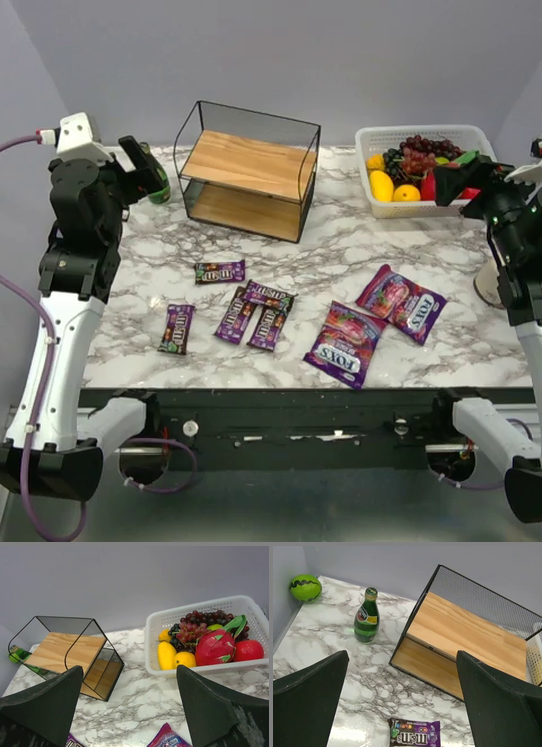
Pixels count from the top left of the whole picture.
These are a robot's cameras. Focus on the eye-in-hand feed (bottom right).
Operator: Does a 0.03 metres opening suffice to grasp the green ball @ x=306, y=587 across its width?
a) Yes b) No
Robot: b
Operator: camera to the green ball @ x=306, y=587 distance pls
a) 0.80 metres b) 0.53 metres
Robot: b
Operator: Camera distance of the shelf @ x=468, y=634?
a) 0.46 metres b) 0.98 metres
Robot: a
